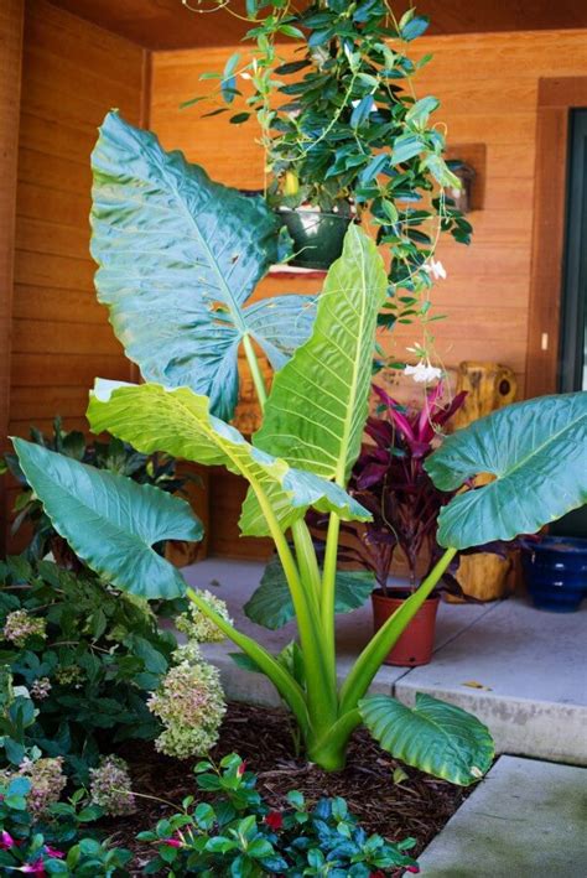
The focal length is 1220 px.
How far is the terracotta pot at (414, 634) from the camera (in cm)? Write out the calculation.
Endpoints: (405, 588), (405, 667)
Real size ≈ 23.8 cm
Size in the image = 667 − 588 = 79 px
Depth = focal length × real size ÷ size in the image = 1220 × 23.8 ÷ 79 = 367.5 cm
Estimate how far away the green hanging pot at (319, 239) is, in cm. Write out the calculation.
Endpoints: (280, 217), (351, 217)
Real size ≈ 19.5 cm
Size in the image = 351 − 280 = 71 px
Depth = focal length × real size ÷ size in the image = 1220 × 19.5 ÷ 71 = 335.1 cm
